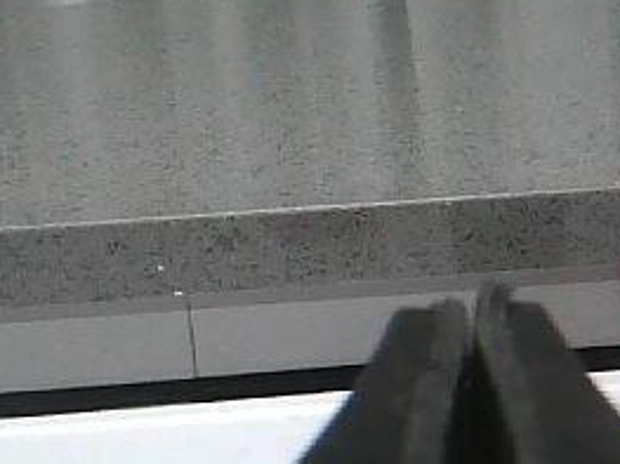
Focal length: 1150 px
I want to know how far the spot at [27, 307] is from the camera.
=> 58 cm
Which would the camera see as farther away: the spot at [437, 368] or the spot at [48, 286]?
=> the spot at [48, 286]
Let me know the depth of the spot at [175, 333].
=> 58 cm
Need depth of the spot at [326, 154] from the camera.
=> 62 cm
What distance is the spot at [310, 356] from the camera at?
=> 58 cm
